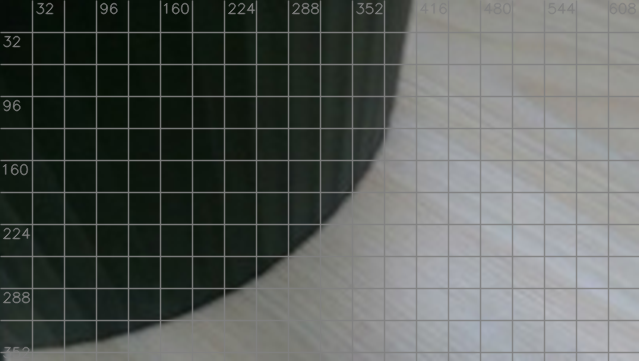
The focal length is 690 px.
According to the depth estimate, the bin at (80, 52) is 0.10 m from the camera.
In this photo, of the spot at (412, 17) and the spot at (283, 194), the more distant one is the spot at (412, 17).
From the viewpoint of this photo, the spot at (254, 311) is 0.16 m away.
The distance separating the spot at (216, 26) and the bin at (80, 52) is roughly 0.02 m.
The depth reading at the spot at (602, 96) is 0.21 m.
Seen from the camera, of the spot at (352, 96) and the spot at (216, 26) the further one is the spot at (352, 96).
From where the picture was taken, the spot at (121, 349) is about 0.16 m away.
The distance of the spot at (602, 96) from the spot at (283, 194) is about 0.11 m.
